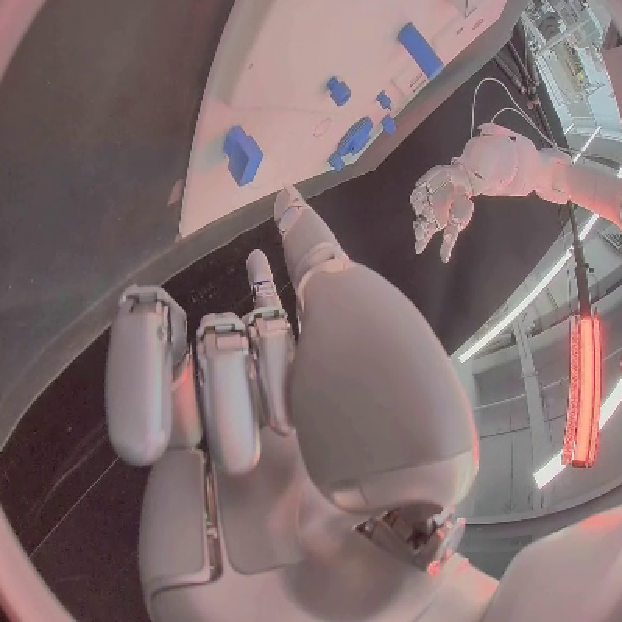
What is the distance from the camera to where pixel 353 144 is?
25.4cm

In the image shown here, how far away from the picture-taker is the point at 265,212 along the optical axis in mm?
304

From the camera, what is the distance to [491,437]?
6.624ft

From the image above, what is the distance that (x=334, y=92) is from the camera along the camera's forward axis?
4.22 inches

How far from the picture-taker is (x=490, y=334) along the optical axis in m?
1.897

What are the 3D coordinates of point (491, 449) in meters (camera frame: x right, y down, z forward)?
(2.302, 1.500, 1.899)

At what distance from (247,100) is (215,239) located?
0.598 feet

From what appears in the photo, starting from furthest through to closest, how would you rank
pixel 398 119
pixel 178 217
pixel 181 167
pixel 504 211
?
pixel 504 211, pixel 398 119, pixel 178 217, pixel 181 167

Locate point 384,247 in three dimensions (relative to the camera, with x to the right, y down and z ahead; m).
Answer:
(0.393, -0.272, 1.061)

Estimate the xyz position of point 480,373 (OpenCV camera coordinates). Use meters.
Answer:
(2.386, 0.756, 2.351)

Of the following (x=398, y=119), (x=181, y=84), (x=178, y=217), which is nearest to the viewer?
(x=181, y=84)

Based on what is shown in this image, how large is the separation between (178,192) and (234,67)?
0.086m

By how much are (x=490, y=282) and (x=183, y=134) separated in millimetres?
1507

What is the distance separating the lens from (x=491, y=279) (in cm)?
100.6

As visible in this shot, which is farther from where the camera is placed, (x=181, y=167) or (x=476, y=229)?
(x=476, y=229)

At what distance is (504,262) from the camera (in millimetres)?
947

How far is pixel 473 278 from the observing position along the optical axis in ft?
3.401

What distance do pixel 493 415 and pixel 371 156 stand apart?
3.166 metres

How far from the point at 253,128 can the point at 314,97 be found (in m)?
0.045

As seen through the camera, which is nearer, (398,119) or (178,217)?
(178,217)

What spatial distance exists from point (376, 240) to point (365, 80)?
968mm

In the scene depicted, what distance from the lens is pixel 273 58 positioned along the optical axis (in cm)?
6.7

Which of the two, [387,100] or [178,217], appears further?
[387,100]
